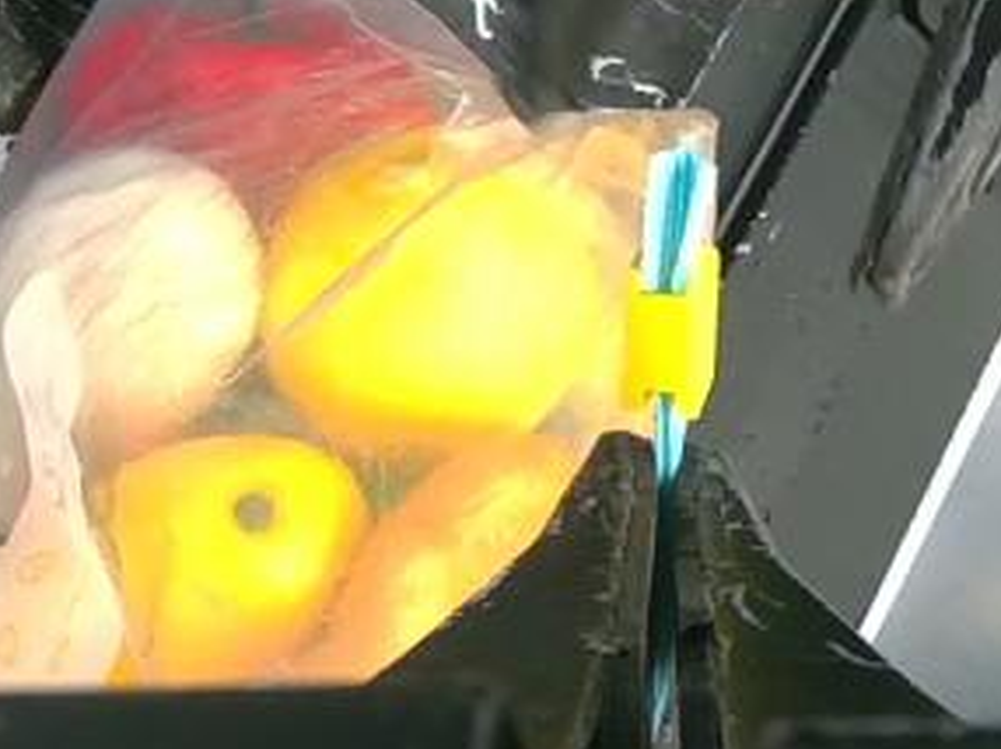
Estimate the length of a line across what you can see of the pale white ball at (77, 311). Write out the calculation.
Actual span ≈ 5.0 cm
Edge pixels: (18, 203), (150, 446)
Apparent span = √((150 - 18)² + (446 - 203)²) = 277 px
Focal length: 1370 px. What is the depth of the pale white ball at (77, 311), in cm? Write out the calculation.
Distance = focal length × actual span / apparent span = 1370 × 5.0 / 277 = 24.7 cm
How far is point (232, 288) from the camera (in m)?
0.25
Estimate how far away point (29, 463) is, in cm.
22.7
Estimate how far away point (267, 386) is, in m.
0.25
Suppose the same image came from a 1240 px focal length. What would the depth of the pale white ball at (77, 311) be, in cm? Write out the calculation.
Distance = focal length × actual span / apparent span = 1240 × 5.0 / 277 = 22.4 cm
